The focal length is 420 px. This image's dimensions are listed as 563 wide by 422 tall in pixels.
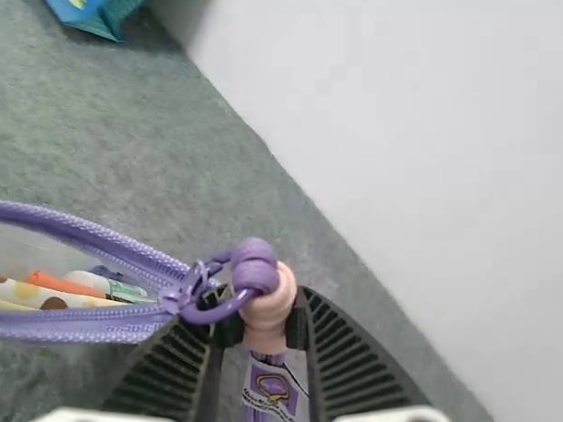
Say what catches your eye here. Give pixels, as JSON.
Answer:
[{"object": "stationery", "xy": [55, 287]}]

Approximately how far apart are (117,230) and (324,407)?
324 millimetres

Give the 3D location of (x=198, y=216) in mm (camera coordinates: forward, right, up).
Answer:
(423, -84, -6)

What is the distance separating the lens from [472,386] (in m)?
0.47

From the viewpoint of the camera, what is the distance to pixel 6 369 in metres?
0.27

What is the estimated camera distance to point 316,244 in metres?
0.49

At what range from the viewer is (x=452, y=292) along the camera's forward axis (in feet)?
1.53

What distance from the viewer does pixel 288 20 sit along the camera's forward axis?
0.50 m

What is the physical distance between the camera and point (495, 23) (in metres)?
0.38

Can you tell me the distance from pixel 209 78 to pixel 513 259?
1.473ft

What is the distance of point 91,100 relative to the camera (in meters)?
0.45

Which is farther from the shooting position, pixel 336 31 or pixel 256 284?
pixel 336 31

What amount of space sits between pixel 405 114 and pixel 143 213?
288 mm

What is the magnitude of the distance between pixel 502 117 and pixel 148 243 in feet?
1.15

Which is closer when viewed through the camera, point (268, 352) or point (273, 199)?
point (268, 352)

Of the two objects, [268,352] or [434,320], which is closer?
[268,352]

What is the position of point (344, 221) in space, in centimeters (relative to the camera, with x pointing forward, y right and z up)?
(52.7, 8.0, -1.3)

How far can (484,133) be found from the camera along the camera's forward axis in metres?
0.41
